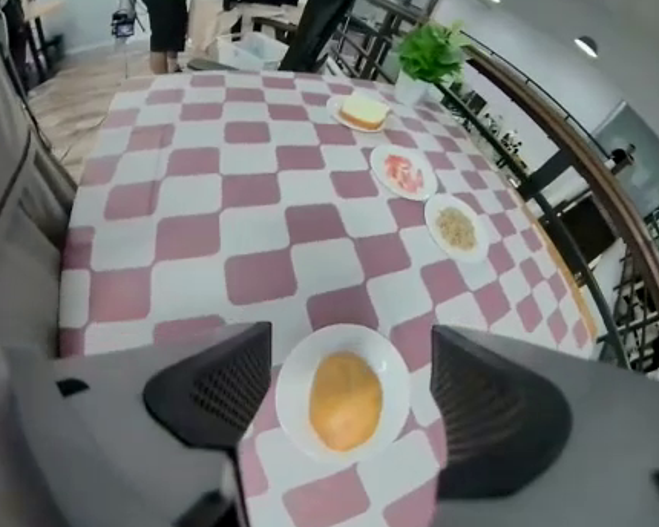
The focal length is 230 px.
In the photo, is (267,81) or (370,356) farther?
(267,81)

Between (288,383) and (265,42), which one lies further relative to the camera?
(265,42)

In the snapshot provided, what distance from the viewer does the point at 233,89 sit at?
0.416 metres

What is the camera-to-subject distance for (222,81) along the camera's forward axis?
0.418 meters

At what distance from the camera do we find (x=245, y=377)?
3.16 inches

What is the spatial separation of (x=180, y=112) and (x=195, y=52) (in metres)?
1.257

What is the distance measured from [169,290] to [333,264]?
0.686 ft

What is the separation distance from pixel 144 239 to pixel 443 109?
3.053 feet

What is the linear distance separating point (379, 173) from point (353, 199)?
3.50 inches

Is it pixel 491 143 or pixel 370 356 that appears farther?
pixel 491 143

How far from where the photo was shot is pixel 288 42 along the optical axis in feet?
3.011

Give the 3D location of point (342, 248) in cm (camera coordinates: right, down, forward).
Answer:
(1.9, -2.1, 33.3)

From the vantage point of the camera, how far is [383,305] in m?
0.315

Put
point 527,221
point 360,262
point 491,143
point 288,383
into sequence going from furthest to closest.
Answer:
point 491,143 > point 527,221 > point 360,262 > point 288,383

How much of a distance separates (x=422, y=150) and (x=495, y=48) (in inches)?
272.50

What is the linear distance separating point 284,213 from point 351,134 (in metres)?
0.263

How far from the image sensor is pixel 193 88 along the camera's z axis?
1.273 feet

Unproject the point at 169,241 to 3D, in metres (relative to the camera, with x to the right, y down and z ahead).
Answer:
(-0.208, -0.021, 0.271)

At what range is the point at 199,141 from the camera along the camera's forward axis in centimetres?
33.9

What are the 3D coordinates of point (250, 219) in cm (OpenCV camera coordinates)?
(-11.1, -5.8, 31.3)

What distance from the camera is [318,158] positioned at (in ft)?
1.282

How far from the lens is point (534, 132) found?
3643mm

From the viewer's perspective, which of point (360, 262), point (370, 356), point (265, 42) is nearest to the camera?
point (370, 356)
